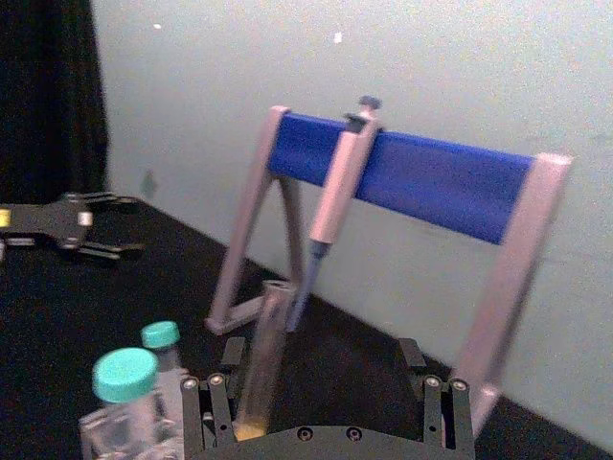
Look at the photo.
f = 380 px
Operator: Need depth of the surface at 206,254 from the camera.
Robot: 672 millimetres
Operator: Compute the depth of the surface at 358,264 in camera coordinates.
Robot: 527 millimetres
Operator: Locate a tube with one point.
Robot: 263,355
